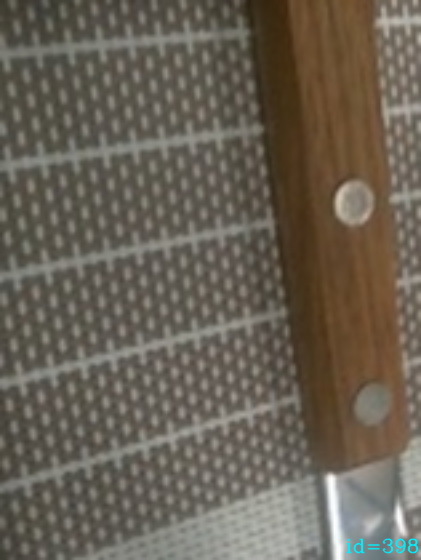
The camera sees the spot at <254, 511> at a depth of 11.1 cm.
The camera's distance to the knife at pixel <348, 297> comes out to 10.0 cm.
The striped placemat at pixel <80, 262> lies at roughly 9.8 cm from the camera.
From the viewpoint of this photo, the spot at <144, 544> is 10.5 cm away.
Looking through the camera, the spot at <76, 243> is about 9.8 cm away.
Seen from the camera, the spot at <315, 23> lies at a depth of 9.3 cm.
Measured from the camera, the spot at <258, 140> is 10.5 cm away.
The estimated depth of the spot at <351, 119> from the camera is 9.6 cm.
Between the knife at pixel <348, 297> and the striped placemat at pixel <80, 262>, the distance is 3.4 cm.
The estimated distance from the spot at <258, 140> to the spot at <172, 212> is 1.6 cm.
